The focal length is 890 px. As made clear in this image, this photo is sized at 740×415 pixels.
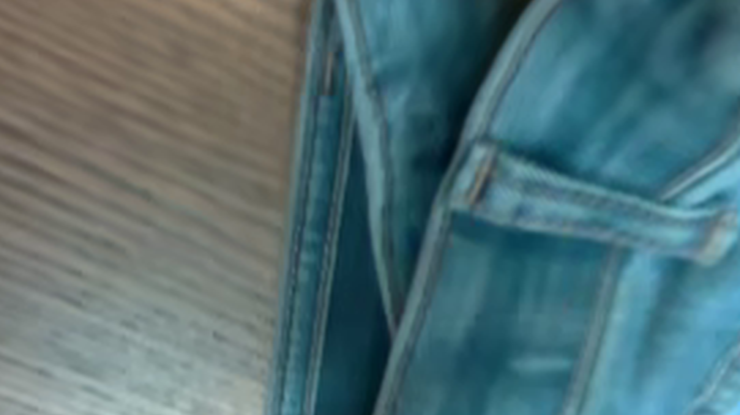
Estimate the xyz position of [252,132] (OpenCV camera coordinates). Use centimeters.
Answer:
(-2.1, -1.4, 18.1)

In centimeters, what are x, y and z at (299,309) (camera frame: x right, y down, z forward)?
(-1.4, 2.2, 19.1)

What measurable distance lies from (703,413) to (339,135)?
101mm

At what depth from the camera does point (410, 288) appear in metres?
0.176

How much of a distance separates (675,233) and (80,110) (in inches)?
4.53

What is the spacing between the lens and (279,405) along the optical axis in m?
0.198

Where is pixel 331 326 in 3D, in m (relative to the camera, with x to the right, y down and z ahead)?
(-0.007, 0.025, 0.190)

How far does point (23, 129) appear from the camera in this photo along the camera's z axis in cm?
18.0

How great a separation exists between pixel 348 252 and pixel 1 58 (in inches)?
2.73

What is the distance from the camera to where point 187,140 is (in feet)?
0.595

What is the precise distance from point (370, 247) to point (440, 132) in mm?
28

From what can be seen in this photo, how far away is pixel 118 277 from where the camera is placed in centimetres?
19.0

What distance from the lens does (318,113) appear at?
0.179 meters

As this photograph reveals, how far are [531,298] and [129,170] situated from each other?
0.080 m

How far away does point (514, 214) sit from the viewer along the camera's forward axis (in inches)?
6.66

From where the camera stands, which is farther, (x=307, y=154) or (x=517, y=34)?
(x=307, y=154)

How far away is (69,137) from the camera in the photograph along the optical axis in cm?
18.1

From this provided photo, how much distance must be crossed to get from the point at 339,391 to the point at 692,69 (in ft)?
0.324

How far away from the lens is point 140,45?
17.6 centimetres
